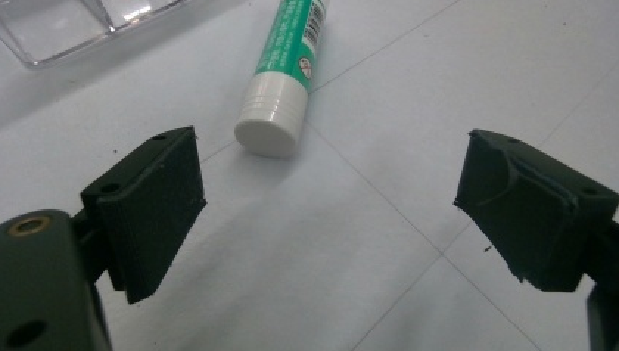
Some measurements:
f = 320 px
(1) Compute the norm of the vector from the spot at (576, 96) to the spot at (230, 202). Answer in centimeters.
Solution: About 18.5cm apart.
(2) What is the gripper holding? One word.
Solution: Nothing
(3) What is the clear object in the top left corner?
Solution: It looks like part of a clear plastic tray or container.
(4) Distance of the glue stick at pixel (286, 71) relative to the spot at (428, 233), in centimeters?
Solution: They're about 8.7cm apart.
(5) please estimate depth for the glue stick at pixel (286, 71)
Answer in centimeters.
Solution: 13.0cm.
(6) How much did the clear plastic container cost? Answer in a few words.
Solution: Can't tell from the photo.
